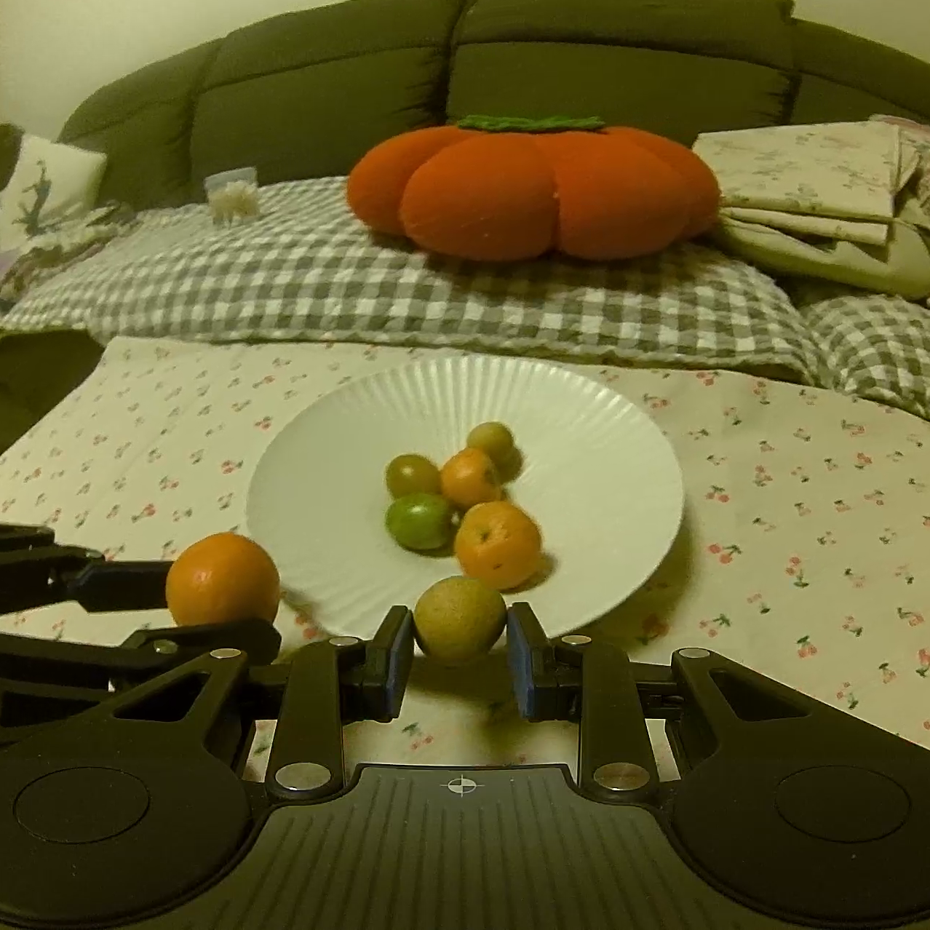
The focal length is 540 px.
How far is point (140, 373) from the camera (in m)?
0.455
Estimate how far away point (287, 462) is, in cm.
27.8
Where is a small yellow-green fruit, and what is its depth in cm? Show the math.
Pixel: (460, 618)
Opposite edges: (453, 576), (468, 660)
Apparent size = √((468 - 453)² + (660 - 576)²) = 85 px
Physical size ≈ 2.2 cm
Distance from the camera = focal length · physical size / apparent size = 540 · 2.2 / 85 = 14.0 cm
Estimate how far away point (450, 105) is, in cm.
78.7
